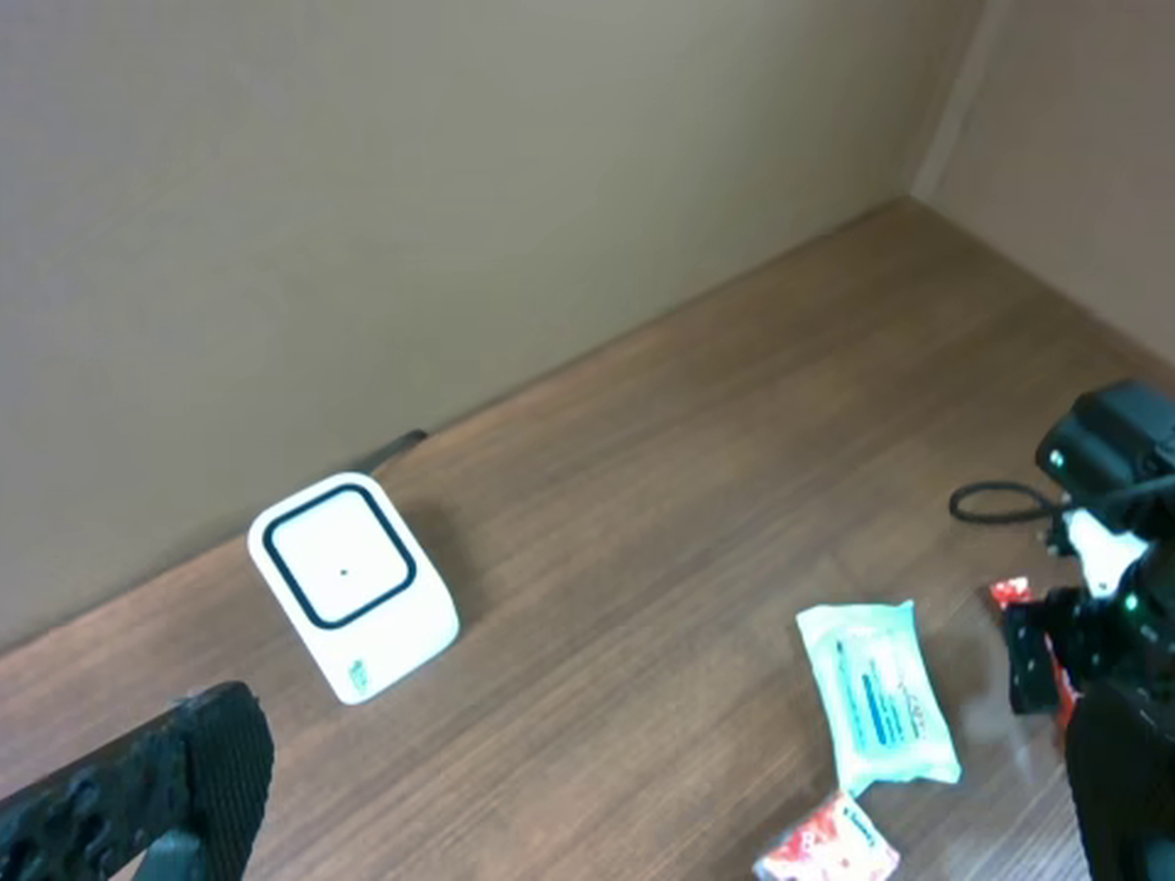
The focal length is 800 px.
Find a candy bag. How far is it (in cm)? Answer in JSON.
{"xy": [862, 649], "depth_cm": 56.1}
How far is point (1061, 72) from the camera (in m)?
0.782
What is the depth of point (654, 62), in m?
0.562
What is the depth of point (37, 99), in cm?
34.0
